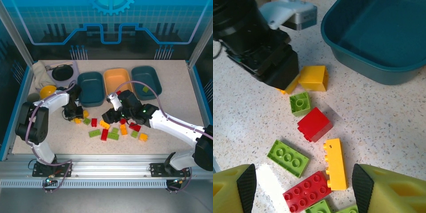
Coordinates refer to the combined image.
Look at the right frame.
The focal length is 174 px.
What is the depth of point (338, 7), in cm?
27.8
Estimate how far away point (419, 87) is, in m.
0.251
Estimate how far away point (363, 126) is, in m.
0.258
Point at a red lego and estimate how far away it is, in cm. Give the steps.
Pixel: (312, 193)
Edge pixels: (287, 205), (326, 180)
Apparent span = sqrt((326 - 287)**2 + (205 - 180)**2) = 46 px
Real span ~ 6.4 cm
Distance from the camera = focal length * real span / apparent span = 174 * 6.4 / 46 = 24.2 cm
